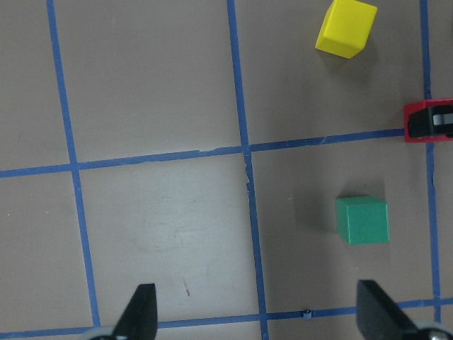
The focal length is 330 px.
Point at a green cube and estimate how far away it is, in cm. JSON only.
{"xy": [362, 216], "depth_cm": 39.8}
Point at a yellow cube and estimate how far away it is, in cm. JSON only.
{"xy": [350, 18], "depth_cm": 37.7}
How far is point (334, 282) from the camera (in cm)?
45.9
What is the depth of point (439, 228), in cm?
44.5
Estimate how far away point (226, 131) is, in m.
0.445
